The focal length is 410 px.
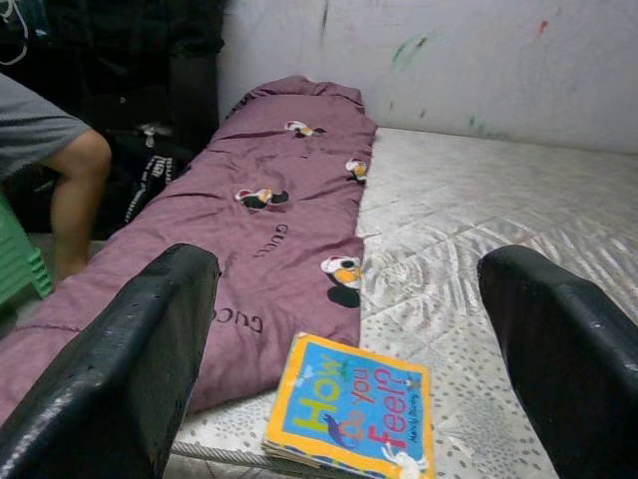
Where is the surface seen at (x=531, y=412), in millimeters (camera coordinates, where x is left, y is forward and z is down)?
(-43, 81, 36)

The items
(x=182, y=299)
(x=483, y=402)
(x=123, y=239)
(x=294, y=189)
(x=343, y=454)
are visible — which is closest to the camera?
(x=182, y=299)

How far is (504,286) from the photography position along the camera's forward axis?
0.299ft

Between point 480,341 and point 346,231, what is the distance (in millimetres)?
326

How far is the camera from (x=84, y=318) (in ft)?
1.865

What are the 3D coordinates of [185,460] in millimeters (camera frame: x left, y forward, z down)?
(143, 440, 245)

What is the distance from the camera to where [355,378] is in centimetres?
52.1

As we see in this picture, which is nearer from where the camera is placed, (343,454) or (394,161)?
(343,454)

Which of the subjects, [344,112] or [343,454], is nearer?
[343,454]

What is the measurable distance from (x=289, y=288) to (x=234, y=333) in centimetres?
16.5

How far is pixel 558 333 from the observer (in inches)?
2.80

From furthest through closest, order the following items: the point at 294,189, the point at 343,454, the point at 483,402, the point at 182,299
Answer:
the point at 294,189 → the point at 483,402 → the point at 343,454 → the point at 182,299

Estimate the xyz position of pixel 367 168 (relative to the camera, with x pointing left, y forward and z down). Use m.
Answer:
(-0.140, 1.167, -0.188)

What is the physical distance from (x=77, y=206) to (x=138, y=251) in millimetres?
458

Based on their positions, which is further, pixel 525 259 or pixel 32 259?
pixel 32 259

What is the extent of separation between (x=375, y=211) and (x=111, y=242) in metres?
0.564

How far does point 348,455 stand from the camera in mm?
435

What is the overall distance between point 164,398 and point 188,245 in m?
0.036

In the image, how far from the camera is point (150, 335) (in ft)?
0.212

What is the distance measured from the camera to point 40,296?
1150mm

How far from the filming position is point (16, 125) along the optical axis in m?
0.917

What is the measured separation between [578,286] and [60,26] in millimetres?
1482

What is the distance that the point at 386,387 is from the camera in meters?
0.519
